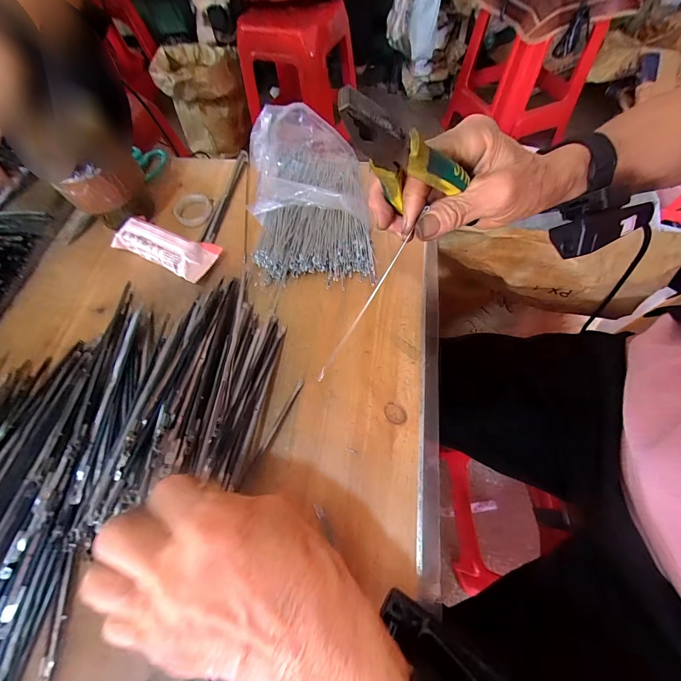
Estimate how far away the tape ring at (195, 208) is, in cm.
39.3
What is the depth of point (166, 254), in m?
0.335
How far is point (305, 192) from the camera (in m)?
0.311
